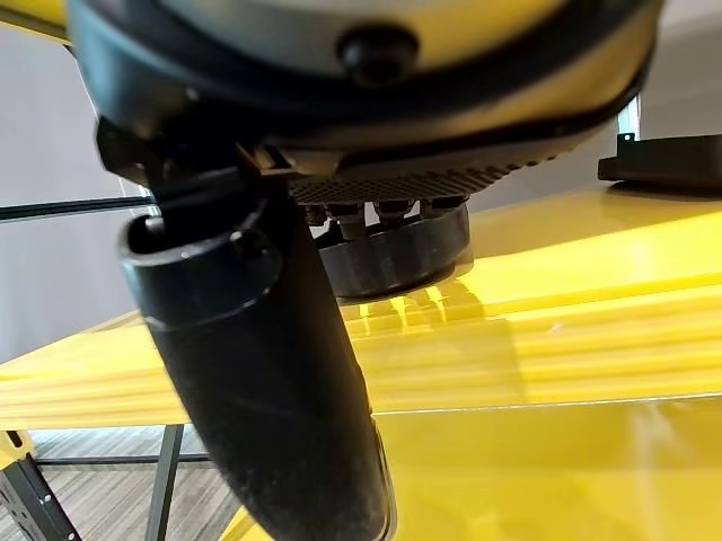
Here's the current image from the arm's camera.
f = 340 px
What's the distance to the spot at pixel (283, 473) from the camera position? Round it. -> around 7 cm
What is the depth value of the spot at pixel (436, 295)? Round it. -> around 20 cm
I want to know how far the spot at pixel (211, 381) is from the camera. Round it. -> around 6 cm
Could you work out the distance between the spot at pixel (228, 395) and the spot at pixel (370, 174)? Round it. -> around 5 cm
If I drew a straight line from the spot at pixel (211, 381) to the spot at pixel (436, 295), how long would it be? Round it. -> around 15 cm
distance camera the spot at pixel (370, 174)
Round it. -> around 6 cm
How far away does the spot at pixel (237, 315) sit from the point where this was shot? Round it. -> around 6 cm
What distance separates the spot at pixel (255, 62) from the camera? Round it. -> around 5 cm
